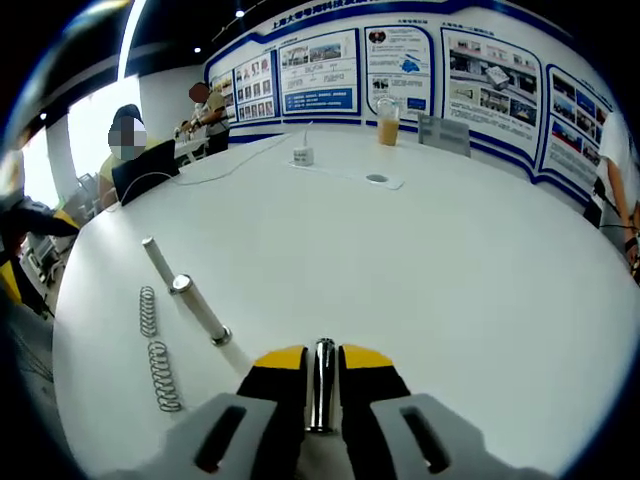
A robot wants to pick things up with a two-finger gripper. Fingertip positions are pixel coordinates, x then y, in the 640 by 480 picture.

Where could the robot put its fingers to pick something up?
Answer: [[183, 329], [223, 299]]

